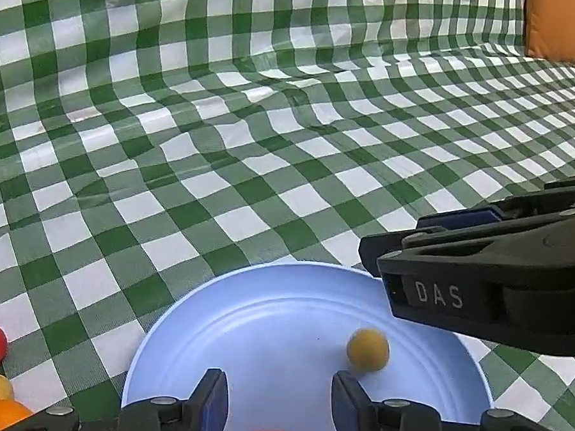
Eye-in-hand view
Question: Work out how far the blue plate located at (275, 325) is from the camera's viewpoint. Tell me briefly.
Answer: Roughly 0.30 meters.

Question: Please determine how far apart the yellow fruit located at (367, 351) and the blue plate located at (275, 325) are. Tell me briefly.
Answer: About 0.06 meters, straight-line.

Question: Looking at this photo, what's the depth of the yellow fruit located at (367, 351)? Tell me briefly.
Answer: Depth: 0.27 meters.

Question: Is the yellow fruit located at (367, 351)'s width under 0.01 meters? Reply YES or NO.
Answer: NO.

